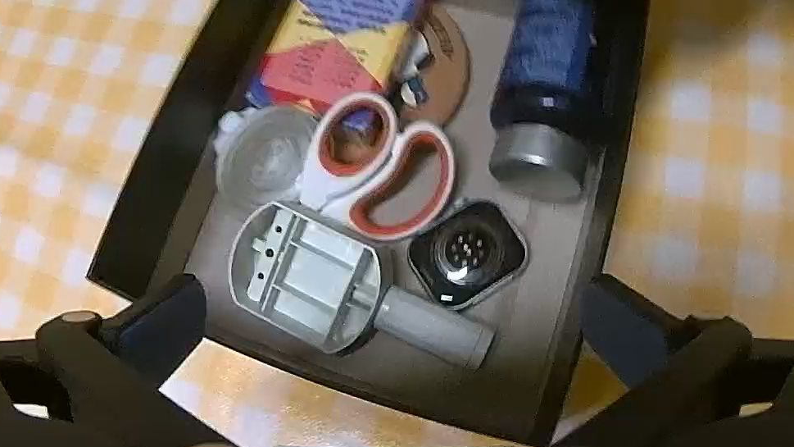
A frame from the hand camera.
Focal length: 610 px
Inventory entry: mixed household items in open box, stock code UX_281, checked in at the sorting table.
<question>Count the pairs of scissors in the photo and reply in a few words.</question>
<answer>One pair of scissors.</answer>
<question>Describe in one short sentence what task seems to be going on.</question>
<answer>A gripper seems to be reaching toward a box of assorted items, perhaps to pick something up or move the box.</answer>
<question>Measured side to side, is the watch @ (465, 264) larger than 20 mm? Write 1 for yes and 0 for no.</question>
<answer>1</answer>
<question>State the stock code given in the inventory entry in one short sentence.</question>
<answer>The stock code is UX_281.</answer>
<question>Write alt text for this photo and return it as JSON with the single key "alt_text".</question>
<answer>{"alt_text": "A dark-edged open box of assorted small items on a yellow and white checked tablecloth, seen between two black gripper fingers."}</answer>
